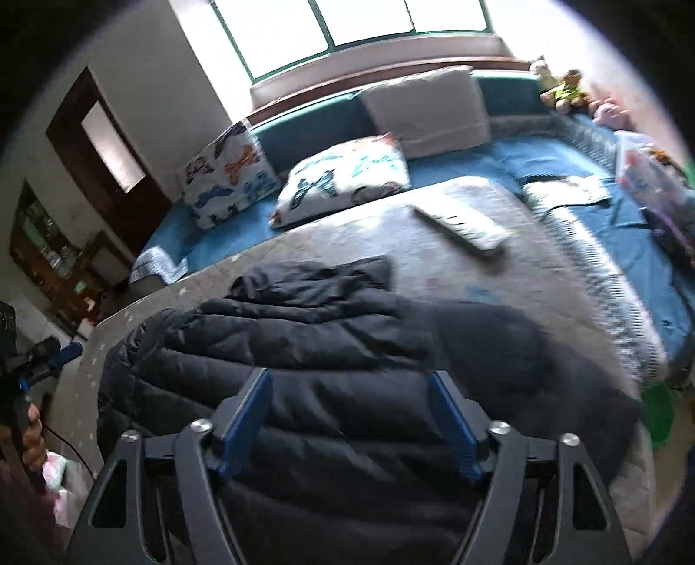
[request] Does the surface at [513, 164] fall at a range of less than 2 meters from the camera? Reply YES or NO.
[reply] YES
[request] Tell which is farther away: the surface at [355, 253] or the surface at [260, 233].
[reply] surface at [260, 233]
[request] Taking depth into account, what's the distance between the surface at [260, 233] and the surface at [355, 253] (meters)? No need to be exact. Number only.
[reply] 0.88
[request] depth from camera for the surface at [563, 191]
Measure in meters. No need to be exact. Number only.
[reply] 0.62
